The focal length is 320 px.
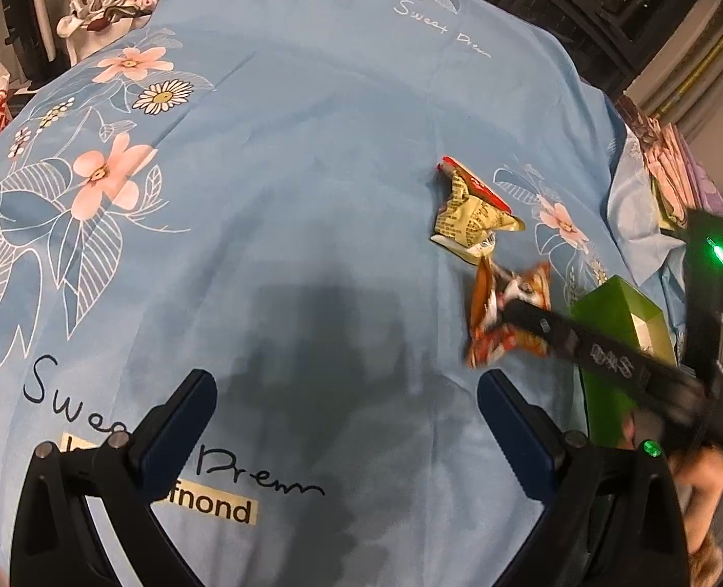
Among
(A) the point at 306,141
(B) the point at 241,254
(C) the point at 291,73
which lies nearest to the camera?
(B) the point at 241,254

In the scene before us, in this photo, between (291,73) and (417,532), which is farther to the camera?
(291,73)

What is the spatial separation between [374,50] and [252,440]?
503 millimetres

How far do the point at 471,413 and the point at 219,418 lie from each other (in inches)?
6.13

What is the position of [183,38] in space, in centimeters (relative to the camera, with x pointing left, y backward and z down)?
(24.3, -27.2, -35.1)

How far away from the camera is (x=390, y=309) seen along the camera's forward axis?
20.6cm

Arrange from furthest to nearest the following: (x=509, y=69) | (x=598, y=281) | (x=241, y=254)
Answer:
(x=509, y=69) > (x=598, y=281) > (x=241, y=254)

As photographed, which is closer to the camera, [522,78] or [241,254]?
[241,254]

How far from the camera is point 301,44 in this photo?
0.35 metres

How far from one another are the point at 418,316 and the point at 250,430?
0.13 m

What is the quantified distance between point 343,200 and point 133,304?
167 millimetres

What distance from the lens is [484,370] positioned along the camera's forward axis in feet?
0.70

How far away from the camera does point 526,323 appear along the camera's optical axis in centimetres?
17.5

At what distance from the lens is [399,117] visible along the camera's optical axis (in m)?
0.34

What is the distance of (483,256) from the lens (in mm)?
224

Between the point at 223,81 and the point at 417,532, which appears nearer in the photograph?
the point at 417,532

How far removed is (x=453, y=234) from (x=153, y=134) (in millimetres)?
260

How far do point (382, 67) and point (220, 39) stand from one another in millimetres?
246

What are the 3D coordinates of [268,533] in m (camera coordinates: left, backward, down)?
(0.044, -0.116, 0.119)

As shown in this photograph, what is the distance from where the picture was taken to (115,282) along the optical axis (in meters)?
0.14

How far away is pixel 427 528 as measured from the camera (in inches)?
5.65

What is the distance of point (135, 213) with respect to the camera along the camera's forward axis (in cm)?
16.3

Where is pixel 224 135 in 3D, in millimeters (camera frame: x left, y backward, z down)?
(114, -221, -132)
